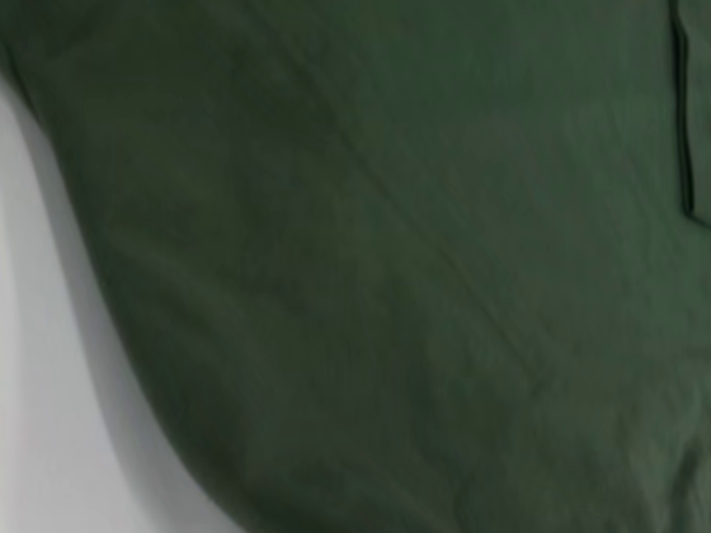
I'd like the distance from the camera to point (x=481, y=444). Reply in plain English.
From the lens, point (x=481, y=444) is about 10.0 inches away.
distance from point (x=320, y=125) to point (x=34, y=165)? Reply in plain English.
Point (x=320, y=125) and point (x=34, y=165) are 3.6 inches apart.
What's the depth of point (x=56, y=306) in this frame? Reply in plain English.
Relative to the camera, point (x=56, y=306) sits at a depth of 7.5 inches.
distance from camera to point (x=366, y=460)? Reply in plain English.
Seen from the camera, point (x=366, y=460) lies at a depth of 9.0 inches.
